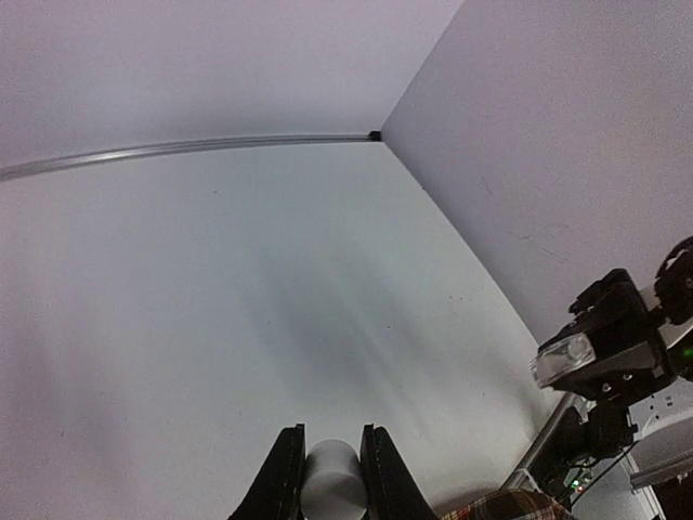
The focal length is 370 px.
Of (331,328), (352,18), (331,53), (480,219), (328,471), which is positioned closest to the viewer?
(328,471)

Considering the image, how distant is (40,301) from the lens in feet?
1.074

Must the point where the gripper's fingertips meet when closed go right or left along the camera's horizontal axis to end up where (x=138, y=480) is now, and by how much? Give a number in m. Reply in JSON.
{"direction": "left", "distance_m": 0.194}

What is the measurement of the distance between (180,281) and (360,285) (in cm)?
26.2

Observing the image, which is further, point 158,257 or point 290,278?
point 290,278

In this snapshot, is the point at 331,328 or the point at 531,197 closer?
the point at 331,328

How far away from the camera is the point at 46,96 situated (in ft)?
1.238

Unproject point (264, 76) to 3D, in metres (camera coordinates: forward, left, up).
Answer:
(0.587, 0.127, 0.309)

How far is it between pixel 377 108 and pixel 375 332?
0.550 metres

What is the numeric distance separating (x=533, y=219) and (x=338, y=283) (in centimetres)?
42.5

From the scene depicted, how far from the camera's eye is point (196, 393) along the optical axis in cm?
35.8

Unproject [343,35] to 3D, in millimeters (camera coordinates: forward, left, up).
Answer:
(598, -12, 400)

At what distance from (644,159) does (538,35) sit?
0.312m

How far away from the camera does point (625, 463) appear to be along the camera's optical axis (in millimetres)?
551

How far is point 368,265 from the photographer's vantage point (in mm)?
589

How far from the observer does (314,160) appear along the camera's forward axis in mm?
703

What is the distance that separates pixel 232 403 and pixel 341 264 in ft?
0.894

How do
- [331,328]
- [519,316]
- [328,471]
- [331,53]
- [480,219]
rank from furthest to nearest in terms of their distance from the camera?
1. [480,219]
2. [519,316]
3. [331,53]
4. [331,328]
5. [328,471]

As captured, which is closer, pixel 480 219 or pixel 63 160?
pixel 63 160

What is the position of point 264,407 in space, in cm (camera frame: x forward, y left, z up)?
(38.2, 8.1, -17.2)

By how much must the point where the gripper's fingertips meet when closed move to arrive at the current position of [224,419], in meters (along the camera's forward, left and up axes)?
(0.261, 0.121, -0.126)

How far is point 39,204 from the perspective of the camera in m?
0.392

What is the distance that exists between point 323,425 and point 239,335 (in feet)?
0.476

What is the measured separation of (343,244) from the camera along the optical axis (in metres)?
0.595

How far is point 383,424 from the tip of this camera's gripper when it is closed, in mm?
379

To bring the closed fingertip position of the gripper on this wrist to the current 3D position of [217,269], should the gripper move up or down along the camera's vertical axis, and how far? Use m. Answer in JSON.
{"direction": "up", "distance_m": 0.031}

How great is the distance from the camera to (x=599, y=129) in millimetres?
528
